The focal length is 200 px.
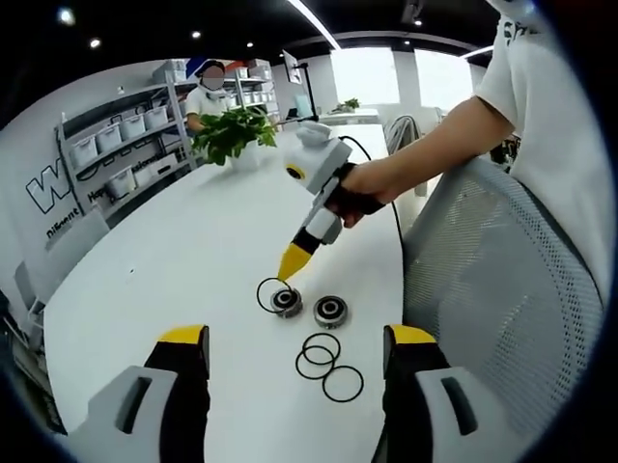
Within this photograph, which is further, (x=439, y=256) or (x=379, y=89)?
(x=379, y=89)

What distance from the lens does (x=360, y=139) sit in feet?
3.581

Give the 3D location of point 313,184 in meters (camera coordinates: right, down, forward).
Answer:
(0.011, -0.066, 0.259)

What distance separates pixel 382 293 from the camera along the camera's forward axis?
0.854 ft

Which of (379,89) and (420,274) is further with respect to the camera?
(379,89)

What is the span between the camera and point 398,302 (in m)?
0.243

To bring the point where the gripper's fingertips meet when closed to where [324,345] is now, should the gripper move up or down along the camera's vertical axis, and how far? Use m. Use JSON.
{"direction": "down", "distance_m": 0.070}

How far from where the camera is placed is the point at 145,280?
1.141ft

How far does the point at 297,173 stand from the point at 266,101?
172.28 inches

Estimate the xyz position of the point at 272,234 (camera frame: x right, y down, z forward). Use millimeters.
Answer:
(-66, -2, 414)

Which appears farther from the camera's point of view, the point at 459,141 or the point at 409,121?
the point at 409,121

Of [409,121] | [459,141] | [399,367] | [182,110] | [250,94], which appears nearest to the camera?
[399,367]

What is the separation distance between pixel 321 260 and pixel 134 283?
0.428m

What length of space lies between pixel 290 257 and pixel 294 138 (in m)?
1.393

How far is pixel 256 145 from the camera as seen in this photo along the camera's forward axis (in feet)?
2.671

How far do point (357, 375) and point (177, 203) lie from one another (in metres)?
0.831

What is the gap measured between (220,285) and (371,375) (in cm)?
26.6

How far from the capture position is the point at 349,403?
6.02 inches

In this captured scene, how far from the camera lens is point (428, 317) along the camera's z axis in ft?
0.693

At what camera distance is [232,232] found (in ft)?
1.457

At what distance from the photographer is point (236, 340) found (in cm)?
23.1

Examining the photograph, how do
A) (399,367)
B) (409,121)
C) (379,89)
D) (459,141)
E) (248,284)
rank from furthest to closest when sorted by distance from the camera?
1. (379,89)
2. (409,121)
3. (248,284)
4. (459,141)
5. (399,367)

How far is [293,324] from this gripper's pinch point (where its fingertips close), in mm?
141

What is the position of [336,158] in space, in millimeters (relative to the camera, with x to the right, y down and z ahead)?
(36, -89, 222)

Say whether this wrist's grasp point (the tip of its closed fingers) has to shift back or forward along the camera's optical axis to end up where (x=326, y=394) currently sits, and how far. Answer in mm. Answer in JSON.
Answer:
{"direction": "forward", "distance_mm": 49}

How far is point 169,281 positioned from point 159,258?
0.113 meters

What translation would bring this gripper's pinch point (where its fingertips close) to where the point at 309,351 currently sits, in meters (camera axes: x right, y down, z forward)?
(0.002, 0.077, 0.096)
